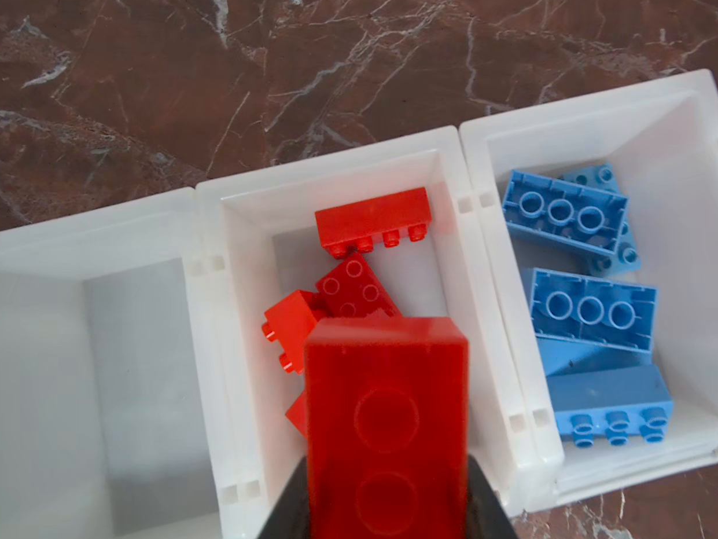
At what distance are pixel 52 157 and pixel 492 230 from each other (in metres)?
0.288

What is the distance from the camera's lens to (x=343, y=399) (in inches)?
2.97

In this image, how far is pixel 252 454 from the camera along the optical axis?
166mm

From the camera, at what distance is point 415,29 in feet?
0.857

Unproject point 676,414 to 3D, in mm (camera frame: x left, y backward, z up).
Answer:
(-176, -204, -75)

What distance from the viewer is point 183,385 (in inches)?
9.79

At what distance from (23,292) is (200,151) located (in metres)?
0.119

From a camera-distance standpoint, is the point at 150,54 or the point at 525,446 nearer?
the point at 525,446

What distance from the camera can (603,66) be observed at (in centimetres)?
24.8

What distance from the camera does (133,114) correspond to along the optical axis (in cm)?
27.2

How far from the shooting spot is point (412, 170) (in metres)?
0.186

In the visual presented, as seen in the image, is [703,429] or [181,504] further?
[181,504]

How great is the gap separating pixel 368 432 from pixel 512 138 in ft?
0.475

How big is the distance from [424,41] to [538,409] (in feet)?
0.742

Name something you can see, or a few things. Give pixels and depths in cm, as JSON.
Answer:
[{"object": "red brick", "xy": [386, 424], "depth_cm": 7.5}, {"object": "end bin", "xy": [586, 105], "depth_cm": 16.7}, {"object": "empty bin", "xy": [59, 228], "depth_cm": 18.2}]

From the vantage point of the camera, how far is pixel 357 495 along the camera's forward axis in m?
0.077

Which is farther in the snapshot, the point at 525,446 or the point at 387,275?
the point at 387,275

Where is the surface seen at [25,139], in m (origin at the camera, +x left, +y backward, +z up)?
(0.222, -0.276, 0.081)
